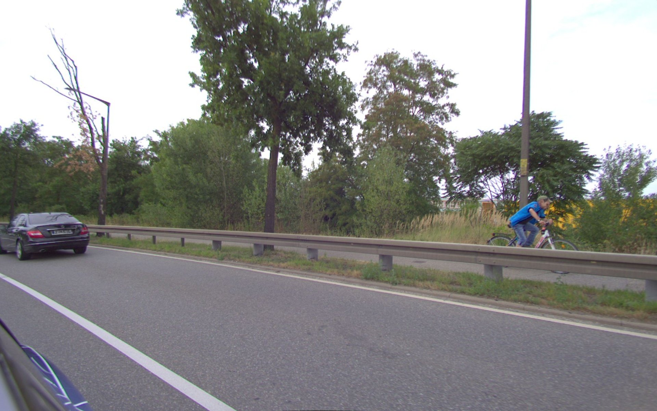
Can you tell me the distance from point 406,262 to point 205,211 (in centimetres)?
1551

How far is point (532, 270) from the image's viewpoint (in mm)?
4980

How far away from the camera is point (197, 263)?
391 inches

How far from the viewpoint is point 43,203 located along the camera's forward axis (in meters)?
47.4

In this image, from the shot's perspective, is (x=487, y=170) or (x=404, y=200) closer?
(x=487, y=170)

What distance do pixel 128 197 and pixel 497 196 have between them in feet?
126

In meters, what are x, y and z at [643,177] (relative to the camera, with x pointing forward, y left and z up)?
(16.82, -15.77, 1.30)

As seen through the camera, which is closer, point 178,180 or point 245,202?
point 178,180

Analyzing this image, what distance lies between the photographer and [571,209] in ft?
40.5

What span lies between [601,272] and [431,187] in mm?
19918

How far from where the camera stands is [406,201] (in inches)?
730

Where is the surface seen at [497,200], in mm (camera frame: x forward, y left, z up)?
(14972, -7618, 159)

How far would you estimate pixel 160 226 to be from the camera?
25543 millimetres

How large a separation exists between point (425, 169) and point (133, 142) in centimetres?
3616

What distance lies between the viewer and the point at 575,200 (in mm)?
12236

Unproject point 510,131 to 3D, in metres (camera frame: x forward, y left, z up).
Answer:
(14.86, -8.13, 3.08)

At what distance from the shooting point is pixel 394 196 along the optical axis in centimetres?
1623

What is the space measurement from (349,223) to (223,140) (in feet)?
29.9

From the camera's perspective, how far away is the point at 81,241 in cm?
1012

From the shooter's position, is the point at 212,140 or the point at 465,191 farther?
the point at 212,140

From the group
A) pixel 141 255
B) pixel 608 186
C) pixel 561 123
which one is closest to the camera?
pixel 141 255

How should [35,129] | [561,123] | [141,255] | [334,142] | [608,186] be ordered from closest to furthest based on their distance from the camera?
1. [334,142]
2. [141,255]
3. [561,123]
4. [608,186]
5. [35,129]

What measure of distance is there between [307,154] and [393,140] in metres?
10.7
